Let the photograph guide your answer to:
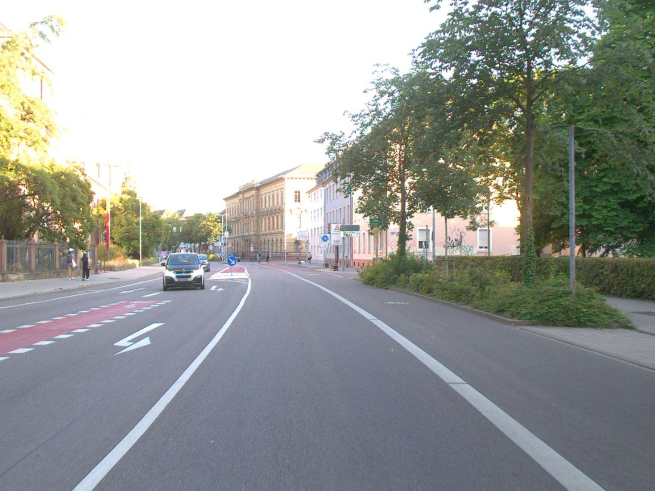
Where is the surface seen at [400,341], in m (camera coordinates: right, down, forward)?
(1.28, 1.62, 12.71)

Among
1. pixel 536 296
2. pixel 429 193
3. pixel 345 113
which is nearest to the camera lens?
pixel 536 296

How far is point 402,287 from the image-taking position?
3269 centimetres

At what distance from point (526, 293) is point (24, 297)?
19335mm

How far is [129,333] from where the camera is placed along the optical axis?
14070mm

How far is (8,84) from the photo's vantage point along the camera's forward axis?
108 feet

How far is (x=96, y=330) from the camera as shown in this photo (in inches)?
574

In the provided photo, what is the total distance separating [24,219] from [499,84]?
41358 millimetres

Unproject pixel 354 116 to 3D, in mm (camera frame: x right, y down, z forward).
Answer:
(1354, -6141, 36042)

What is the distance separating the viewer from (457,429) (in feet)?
20.8

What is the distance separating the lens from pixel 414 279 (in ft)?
98.1

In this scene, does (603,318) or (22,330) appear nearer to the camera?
(22,330)

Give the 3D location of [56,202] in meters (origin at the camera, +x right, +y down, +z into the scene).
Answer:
(-15.00, -2.26, 39.78)

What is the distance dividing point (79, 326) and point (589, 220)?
22612 millimetres

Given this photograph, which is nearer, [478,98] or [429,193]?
[478,98]

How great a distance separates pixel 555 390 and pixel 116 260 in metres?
64.2

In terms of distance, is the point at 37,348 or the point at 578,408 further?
the point at 37,348

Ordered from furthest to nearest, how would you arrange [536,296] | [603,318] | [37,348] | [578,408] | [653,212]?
[653,212] → [536,296] → [603,318] → [37,348] → [578,408]

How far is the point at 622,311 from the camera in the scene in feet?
62.0

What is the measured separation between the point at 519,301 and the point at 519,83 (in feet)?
17.6

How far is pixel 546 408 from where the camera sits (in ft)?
24.1

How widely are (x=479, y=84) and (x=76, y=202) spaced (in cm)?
3412

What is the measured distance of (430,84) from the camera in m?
18.6
